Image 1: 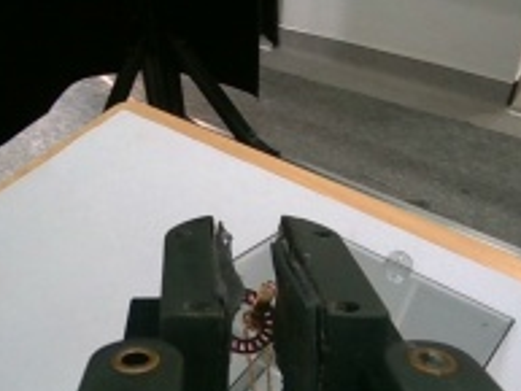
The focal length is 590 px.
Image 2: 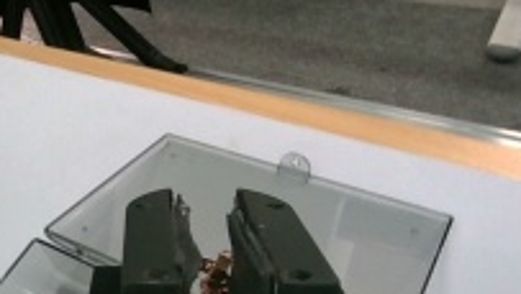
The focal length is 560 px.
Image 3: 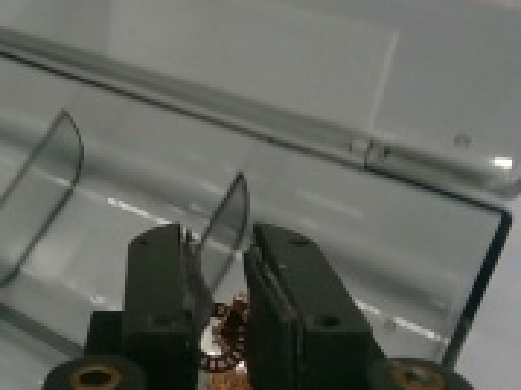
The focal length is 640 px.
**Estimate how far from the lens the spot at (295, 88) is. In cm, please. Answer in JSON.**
{"estimate_cm": 21.1}

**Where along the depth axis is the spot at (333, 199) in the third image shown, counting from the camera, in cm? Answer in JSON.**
{"estimate_cm": 17.9}

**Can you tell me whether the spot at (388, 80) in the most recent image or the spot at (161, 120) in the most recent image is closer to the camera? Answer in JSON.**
{"estimate": "spot at (161, 120) in the most recent image"}

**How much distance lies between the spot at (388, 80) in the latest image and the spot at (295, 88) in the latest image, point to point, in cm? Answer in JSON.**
{"estimate_cm": 2.9}

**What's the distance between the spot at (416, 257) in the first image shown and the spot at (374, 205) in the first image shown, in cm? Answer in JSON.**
{"estimate_cm": 7.0}

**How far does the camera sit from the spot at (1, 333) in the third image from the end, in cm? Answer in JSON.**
{"estimate_cm": 43.7}

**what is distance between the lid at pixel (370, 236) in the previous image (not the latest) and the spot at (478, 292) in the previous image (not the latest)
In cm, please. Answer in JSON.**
{"estimate_cm": 5.8}

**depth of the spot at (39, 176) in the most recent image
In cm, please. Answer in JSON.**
{"estimate_cm": 18.4}

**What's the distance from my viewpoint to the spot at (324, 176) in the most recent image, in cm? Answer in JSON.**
{"estimate_cm": 17.7}

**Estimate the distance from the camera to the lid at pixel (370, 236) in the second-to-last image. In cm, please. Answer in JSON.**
{"estimate_cm": 31.6}

